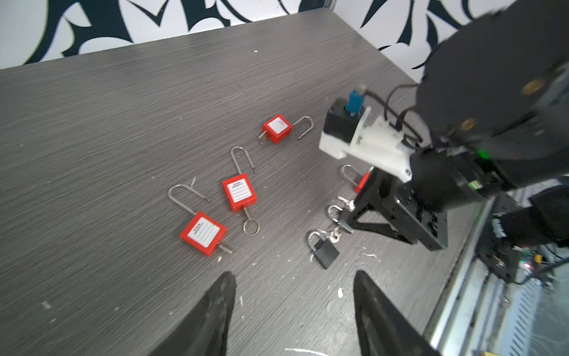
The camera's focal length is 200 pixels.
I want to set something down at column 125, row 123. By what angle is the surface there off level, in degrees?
0
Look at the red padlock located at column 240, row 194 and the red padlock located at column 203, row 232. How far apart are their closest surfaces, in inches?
0.9
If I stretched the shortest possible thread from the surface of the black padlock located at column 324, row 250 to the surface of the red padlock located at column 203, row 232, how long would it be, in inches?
4.5
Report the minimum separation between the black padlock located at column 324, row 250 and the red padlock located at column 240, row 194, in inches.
3.0
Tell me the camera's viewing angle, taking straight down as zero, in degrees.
30
